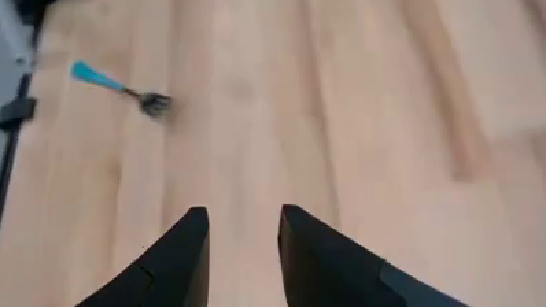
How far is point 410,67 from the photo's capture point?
0.325 metres

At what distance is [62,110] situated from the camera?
445mm

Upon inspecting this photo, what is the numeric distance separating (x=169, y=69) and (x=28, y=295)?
24.1 cm

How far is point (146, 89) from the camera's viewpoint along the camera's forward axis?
0.411 metres

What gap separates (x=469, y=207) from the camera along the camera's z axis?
277 millimetres

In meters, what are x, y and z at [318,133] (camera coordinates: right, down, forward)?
(0.032, -0.014, 0.330)

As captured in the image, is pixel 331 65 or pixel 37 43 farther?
pixel 37 43

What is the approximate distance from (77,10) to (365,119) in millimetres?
384

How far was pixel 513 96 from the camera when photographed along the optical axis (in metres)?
0.294

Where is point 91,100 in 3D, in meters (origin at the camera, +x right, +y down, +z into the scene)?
(-0.187, -0.054, 0.434)

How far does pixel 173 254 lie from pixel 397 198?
0.235m

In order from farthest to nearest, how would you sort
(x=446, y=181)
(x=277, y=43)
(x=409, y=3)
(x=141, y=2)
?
(x=141, y=2) > (x=277, y=43) > (x=409, y=3) > (x=446, y=181)

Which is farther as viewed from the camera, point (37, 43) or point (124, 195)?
point (37, 43)

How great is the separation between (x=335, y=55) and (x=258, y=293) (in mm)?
186

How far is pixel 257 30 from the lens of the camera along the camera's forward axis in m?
0.390

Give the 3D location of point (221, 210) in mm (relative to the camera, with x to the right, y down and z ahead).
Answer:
(-39, 43, 333)

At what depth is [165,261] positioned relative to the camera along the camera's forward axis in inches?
2.94

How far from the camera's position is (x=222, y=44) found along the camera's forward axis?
1.308 ft

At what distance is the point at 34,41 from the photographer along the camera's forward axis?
1.697ft

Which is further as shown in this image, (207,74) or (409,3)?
(207,74)

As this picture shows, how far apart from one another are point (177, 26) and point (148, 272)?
0.394 meters

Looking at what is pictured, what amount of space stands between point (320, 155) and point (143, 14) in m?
0.264

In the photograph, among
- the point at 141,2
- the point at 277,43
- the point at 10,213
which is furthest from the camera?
the point at 141,2
